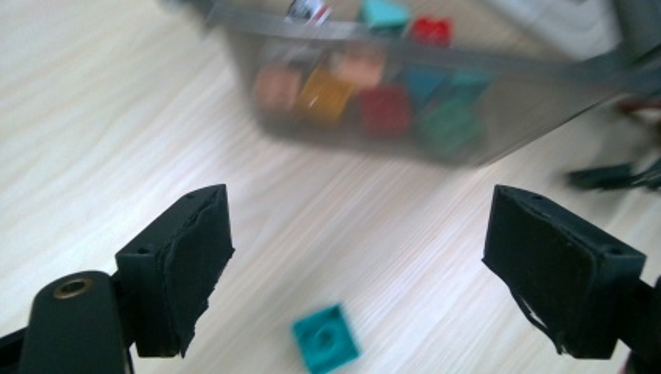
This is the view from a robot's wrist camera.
Prompt: In three-dimensional space, how far apart are pixel (239, 61) and pixel (250, 314)?
1) 82 mm
2) 150 mm
Response: 2

Prompt: Work out how far pixel (47, 187) is from pixel (265, 128).
1) 153 mm
2) 249 mm
Response: 1

Prompt: How far away from the viewer does pixel (181, 212) sit?
1) 80 mm
2) 47 mm
Response: 1

Prompt: Pixel (239, 61) — depth?
1) 97 mm
2) 167 mm
Response: 2

Prompt: Any idea how far pixel (410, 328) is from pixel (181, 212)?
1) 1706 mm
2) 391 mm
3) 817 mm
4) 187 mm
Response: 4

